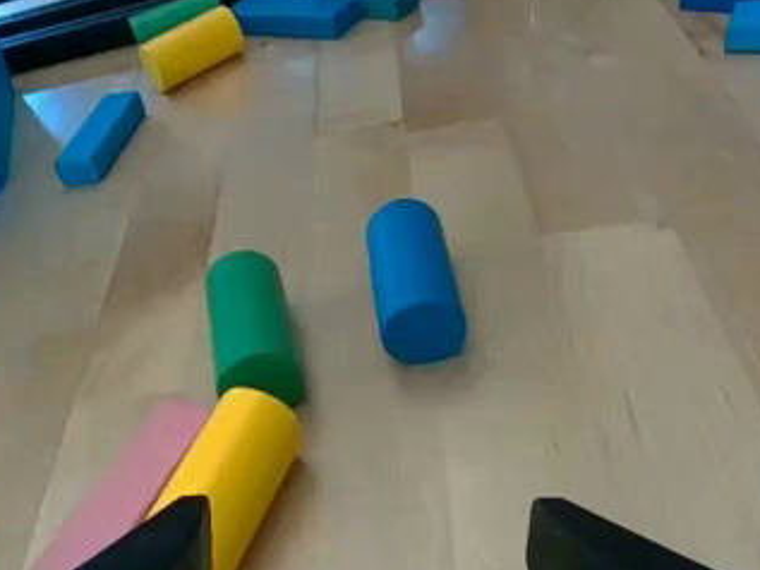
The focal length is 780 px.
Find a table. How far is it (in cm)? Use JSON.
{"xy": [708, 324], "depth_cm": 25.6}
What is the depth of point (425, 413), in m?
0.261
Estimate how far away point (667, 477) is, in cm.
22.3
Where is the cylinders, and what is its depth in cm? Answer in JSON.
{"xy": [252, 324], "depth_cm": 26.8}
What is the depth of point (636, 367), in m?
0.252
